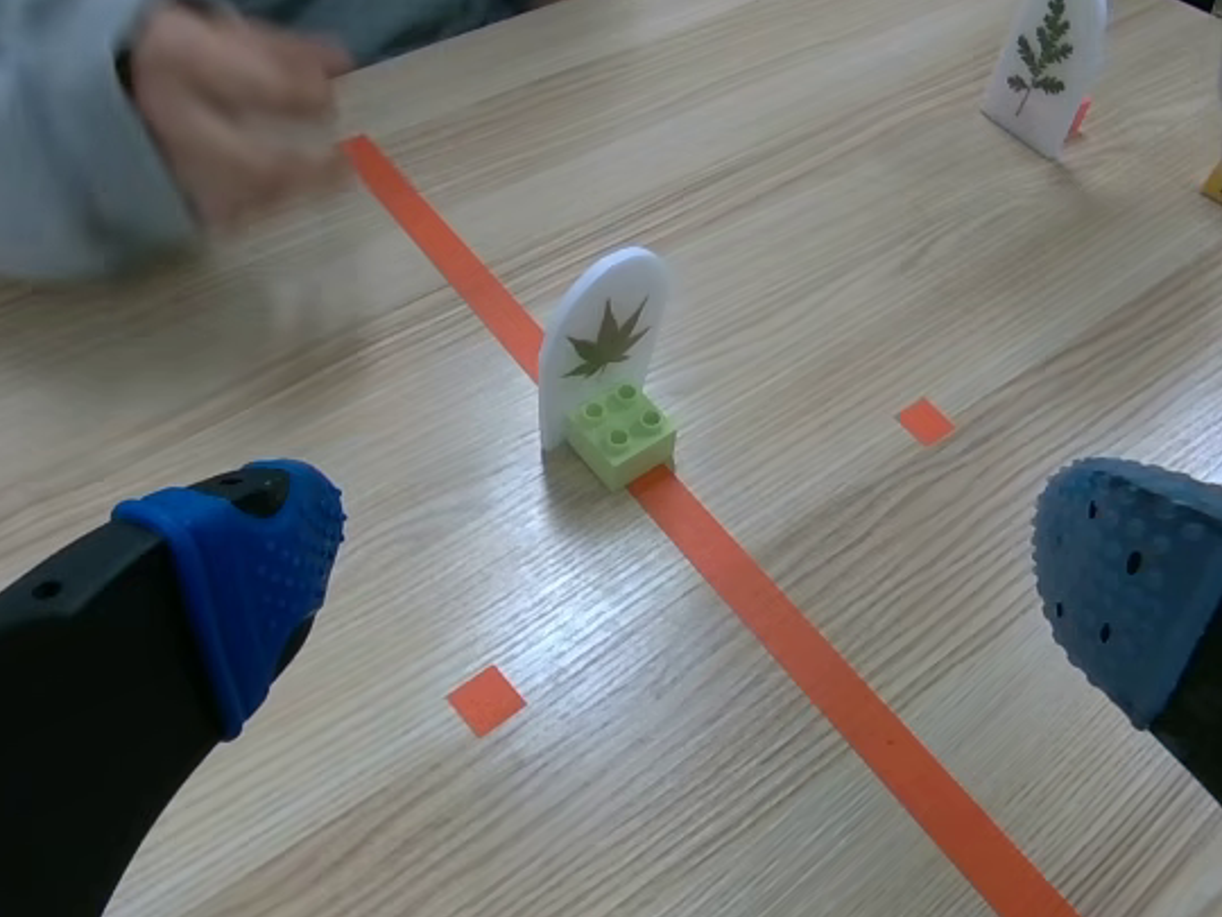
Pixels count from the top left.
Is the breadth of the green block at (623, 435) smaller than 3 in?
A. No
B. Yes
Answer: B. Yes
